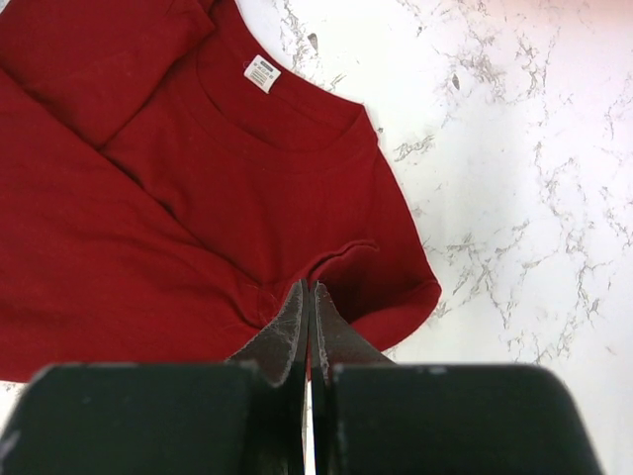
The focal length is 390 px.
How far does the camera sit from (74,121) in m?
0.311

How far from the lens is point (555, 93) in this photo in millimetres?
339

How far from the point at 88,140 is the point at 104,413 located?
0.338 m

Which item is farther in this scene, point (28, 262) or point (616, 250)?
point (616, 250)

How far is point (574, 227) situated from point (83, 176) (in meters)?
0.415

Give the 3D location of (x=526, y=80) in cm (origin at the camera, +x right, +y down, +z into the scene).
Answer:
(18.7, -13.9, 33.8)

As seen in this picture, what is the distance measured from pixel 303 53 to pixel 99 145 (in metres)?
0.185

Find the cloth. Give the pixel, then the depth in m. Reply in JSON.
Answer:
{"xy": [342, 259], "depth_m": 0.318}

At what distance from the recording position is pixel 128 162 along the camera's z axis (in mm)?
312

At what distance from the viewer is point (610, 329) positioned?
329 mm

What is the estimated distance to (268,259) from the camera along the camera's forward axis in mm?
314

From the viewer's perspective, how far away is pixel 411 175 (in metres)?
0.328

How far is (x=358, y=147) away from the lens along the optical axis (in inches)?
12.67

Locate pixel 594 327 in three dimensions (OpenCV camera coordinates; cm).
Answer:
(24.1, 7.6, 32.8)

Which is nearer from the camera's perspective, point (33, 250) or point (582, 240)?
point (33, 250)

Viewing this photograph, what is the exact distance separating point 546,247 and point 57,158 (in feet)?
1.356

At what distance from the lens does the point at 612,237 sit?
1.095 ft
